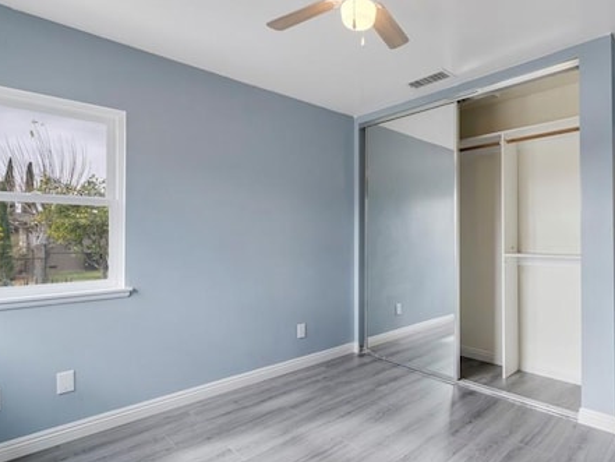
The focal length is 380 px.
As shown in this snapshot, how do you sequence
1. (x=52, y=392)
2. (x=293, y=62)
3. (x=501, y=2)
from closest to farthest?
(x=501, y=2) → (x=52, y=392) → (x=293, y=62)

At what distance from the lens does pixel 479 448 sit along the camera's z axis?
7.18 ft

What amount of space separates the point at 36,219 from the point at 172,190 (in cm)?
81

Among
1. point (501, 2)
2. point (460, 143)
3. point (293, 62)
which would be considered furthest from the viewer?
point (460, 143)

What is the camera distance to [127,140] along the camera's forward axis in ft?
8.96

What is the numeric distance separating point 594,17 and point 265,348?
3350 millimetres

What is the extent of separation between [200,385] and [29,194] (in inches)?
68.6

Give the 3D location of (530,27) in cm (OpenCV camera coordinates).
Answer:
(138, -126, 223)

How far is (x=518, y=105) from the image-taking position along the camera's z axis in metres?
3.38

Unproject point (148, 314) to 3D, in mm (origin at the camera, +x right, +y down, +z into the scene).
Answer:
(-1104, 591, 2806)

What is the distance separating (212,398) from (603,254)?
9.72 feet

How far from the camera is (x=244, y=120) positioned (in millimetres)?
3310

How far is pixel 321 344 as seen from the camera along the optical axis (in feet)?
12.6

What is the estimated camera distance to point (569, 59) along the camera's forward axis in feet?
7.98

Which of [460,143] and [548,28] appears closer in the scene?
[548,28]

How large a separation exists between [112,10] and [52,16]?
0.39 meters

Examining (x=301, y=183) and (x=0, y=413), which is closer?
(x=0, y=413)

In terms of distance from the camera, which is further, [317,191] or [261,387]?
[317,191]

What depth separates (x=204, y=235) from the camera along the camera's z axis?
3.07 m

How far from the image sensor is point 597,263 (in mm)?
2296

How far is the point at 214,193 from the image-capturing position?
313 centimetres

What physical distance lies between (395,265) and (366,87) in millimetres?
1911

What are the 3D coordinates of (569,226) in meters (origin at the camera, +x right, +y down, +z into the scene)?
(2.22, -0.03, 3.01)
